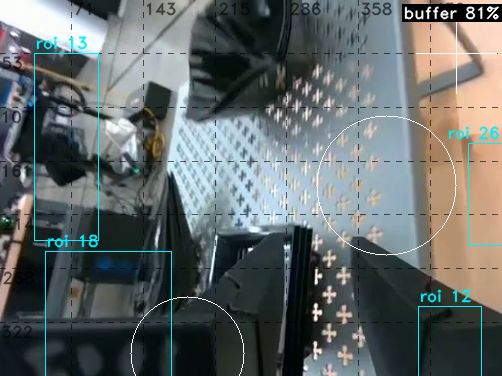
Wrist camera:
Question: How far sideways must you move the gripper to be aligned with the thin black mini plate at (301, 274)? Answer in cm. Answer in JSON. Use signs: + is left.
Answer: {"left_cm": 0.4}

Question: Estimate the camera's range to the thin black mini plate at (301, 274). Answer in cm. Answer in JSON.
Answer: {"answer_cm": 14.7}

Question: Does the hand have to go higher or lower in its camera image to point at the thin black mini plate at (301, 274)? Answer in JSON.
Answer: {"answer": "down"}

